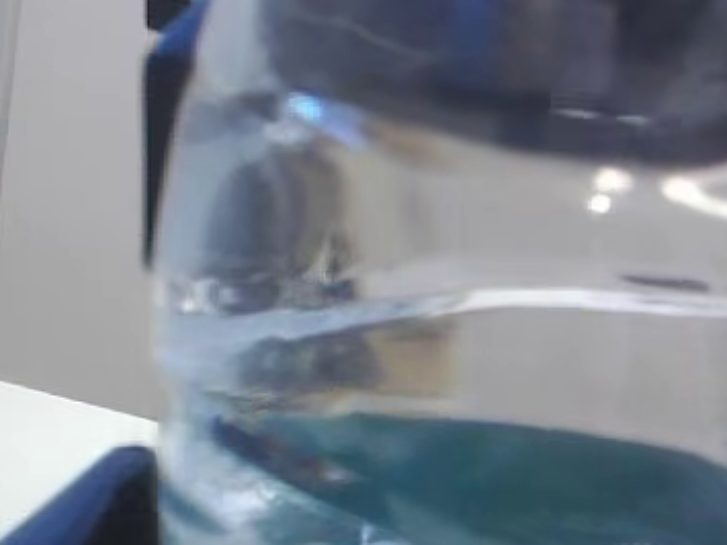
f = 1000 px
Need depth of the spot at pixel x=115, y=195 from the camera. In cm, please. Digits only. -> 199.6
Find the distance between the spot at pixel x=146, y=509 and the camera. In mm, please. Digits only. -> 112
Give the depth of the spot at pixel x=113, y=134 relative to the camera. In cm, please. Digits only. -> 195.9
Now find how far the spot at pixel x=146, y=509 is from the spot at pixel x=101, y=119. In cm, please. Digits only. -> 193.5
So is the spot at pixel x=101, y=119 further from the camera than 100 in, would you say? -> No.
